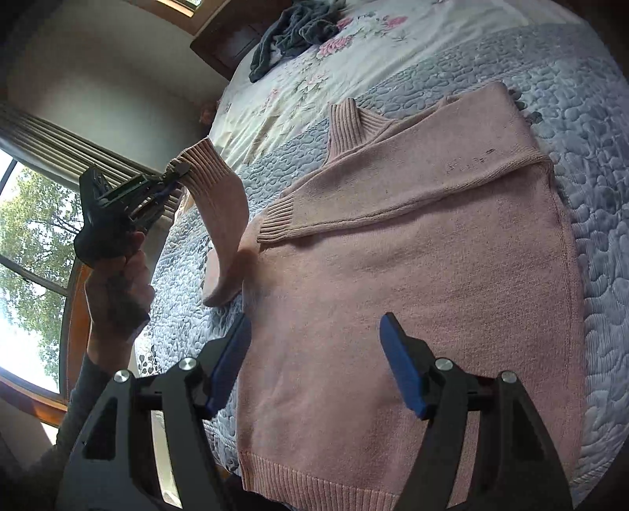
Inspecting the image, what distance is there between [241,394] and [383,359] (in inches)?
9.08

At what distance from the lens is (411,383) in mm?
74

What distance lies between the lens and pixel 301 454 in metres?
0.215

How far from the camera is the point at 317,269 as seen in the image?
324 millimetres

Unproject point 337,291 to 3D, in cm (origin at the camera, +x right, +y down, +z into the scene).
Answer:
(2.5, 4.1, 28.4)

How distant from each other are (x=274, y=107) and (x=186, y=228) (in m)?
0.500

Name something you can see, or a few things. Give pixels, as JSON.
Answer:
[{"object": "dark grey long sleeve", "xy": [84, 397]}]

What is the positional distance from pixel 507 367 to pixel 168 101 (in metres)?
2.353

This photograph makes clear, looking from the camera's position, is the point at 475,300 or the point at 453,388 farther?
the point at 475,300

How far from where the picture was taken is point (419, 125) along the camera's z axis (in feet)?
0.878

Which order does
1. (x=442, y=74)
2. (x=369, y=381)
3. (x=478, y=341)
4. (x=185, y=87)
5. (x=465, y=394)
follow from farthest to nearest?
(x=185, y=87) > (x=442, y=74) > (x=369, y=381) > (x=478, y=341) > (x=465, y=394)

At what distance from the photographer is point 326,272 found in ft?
1.015

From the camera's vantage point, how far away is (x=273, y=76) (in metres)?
0.815

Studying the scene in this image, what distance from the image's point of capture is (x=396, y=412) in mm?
177

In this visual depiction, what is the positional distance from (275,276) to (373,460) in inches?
11.45

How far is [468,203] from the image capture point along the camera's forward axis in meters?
0.196

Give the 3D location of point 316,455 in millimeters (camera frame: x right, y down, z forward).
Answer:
(0, 224, 204)

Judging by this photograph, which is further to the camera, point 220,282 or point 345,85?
point 345,85
